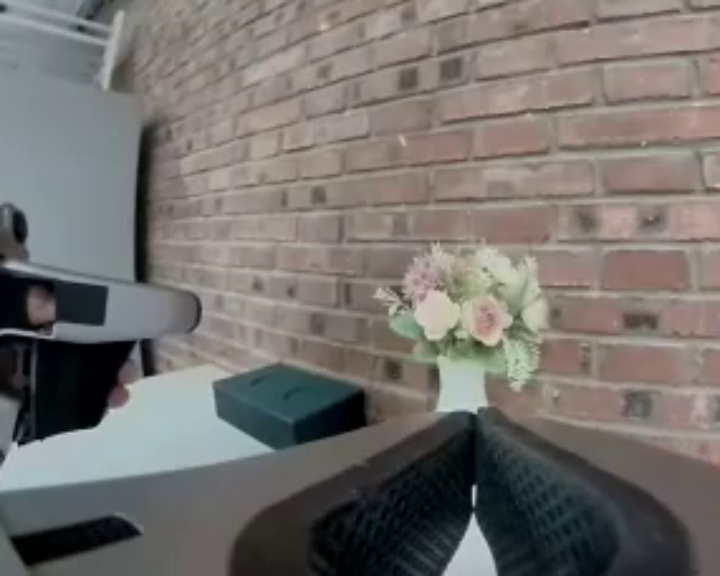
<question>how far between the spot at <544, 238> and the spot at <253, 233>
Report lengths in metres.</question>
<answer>0.646 metres.</answer>
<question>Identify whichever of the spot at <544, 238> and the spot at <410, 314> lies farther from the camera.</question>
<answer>The spot at <544, 238>.</answer>
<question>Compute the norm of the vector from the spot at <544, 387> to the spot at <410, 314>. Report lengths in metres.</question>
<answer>0.243 metres.</answer>
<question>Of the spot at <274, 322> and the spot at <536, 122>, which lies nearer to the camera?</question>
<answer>The spot at <536, 122>.</answer>
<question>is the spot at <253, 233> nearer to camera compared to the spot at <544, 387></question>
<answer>No.</answer>
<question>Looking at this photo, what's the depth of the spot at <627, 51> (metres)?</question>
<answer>0.345 metres.</answer>
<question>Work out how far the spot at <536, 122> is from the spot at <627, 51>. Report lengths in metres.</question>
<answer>0.157 metres.</answer>
